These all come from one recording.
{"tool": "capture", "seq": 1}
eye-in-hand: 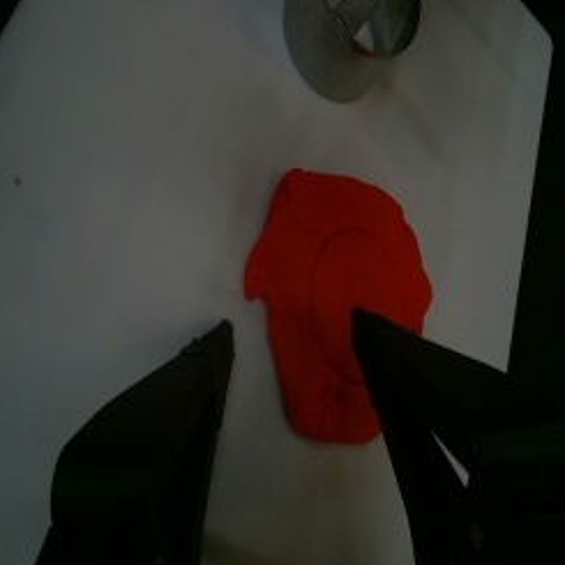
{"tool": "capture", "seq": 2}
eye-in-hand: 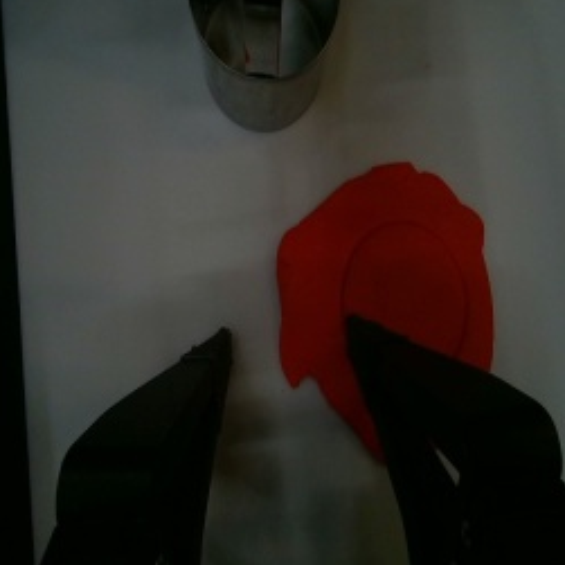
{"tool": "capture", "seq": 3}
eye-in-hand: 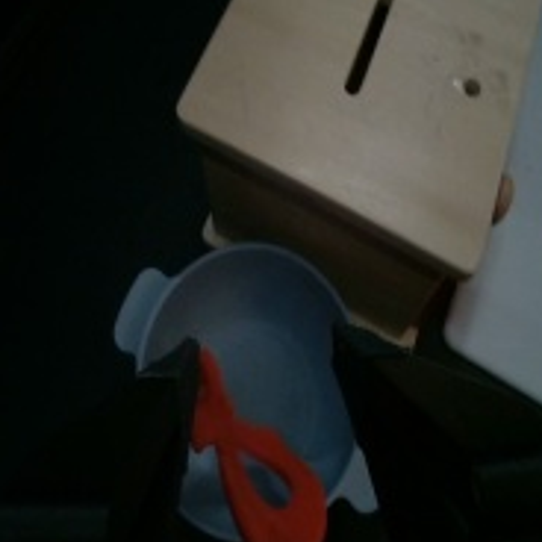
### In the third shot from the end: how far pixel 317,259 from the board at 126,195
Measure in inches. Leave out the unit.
3.3

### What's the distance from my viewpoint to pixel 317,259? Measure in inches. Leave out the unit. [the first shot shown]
6.4

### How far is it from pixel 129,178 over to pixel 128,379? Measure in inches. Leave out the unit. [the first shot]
2.3

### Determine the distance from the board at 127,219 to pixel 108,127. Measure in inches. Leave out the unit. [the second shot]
1.3

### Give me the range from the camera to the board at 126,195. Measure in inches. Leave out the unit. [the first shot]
5.6

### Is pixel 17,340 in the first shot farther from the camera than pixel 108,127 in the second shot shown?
no

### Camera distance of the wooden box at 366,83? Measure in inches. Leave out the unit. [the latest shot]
8.2

